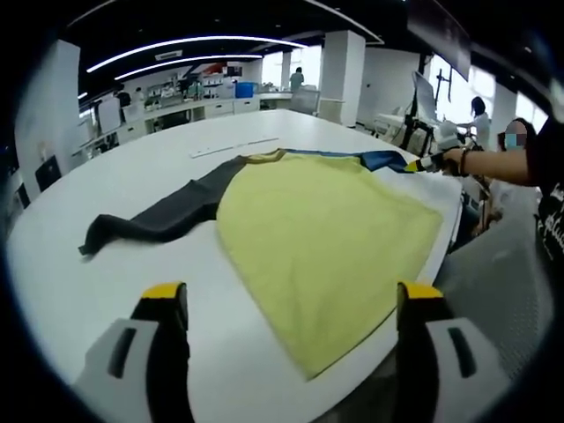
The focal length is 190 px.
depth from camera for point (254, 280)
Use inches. 7.5 inches
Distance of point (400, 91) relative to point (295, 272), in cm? 520.1 centimeters
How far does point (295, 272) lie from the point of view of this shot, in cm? 20.3 centimeters
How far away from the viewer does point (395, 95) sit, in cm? 356.2 centimeters
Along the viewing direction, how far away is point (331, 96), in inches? 154.0 inches
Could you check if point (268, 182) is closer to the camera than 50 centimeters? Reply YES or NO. YES
